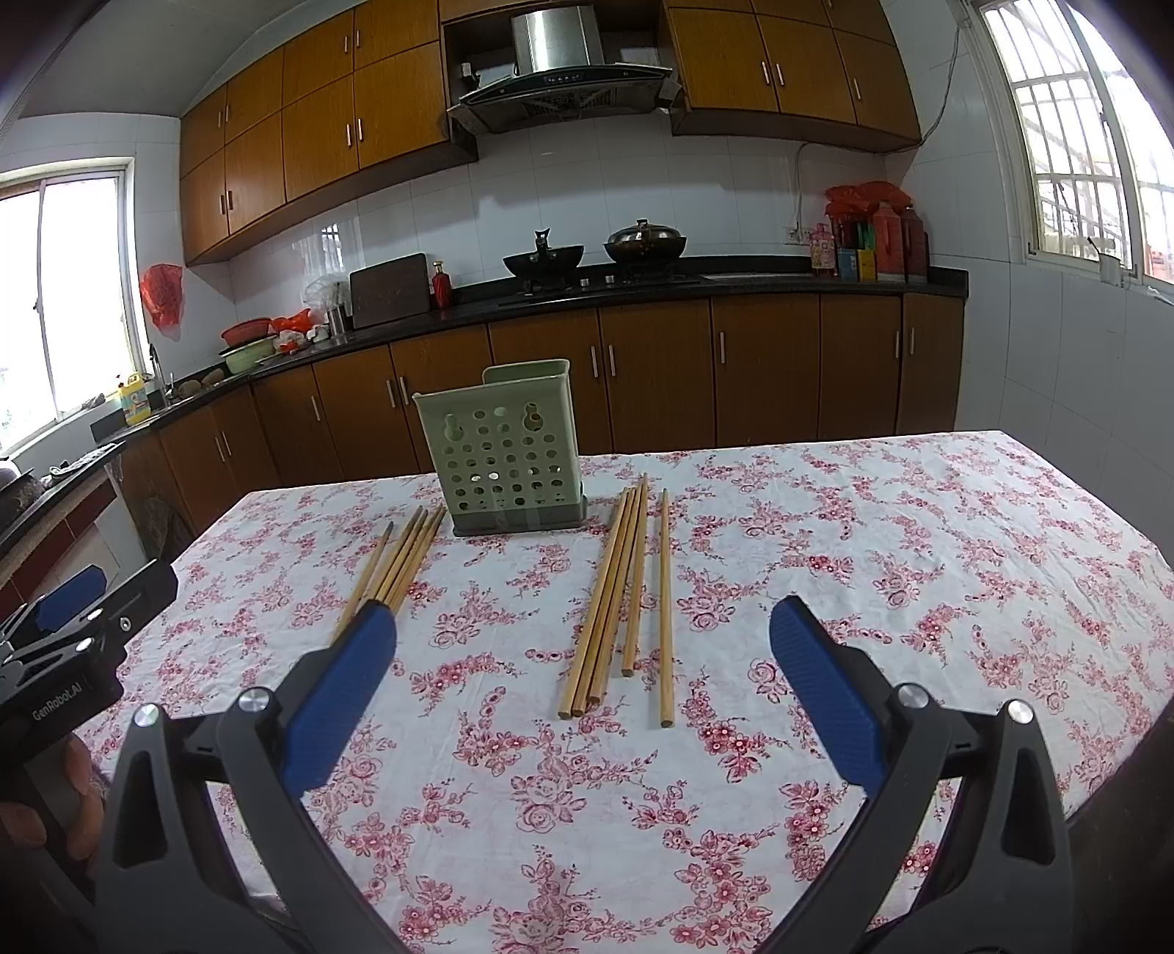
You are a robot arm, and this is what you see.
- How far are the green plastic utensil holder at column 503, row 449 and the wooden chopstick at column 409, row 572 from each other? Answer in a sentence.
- I'd say 5.4 inches.
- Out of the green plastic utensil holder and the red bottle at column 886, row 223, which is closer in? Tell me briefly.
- Closer: the green plastic utensil holder
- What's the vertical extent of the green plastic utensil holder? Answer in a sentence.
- Its top is 5.6 inches up.
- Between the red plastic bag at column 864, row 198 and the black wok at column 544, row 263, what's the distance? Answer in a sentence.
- The distance is about 58.0 inches.
